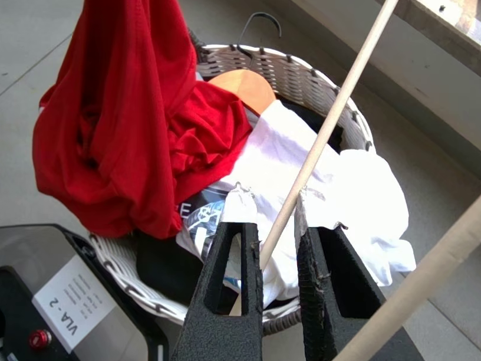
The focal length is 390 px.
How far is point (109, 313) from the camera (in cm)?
52.4
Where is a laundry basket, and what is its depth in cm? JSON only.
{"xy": [300, 83], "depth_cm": 49.3}
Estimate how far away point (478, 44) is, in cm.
51.2
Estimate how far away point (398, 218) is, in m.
0.37
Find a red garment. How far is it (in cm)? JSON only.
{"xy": [143, 130], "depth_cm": 28.9}
